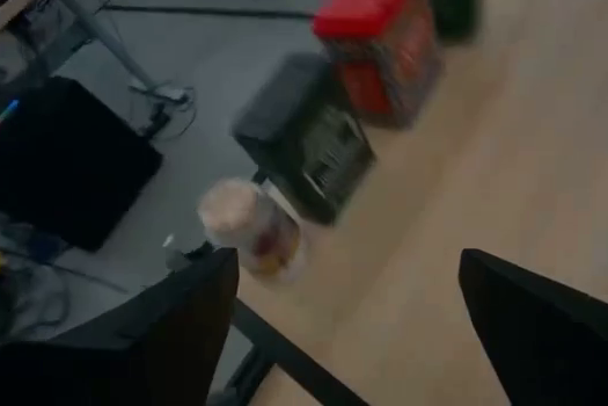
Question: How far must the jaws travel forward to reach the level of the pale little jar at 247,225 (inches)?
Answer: Approximately 2.8 in.

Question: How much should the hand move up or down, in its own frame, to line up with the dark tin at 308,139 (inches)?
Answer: Up 0.8 in.

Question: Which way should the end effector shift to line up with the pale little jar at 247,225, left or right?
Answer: Left.

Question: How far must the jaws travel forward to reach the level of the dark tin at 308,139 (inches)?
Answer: Approximately 3.5 in.

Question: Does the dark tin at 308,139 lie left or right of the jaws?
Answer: Left.

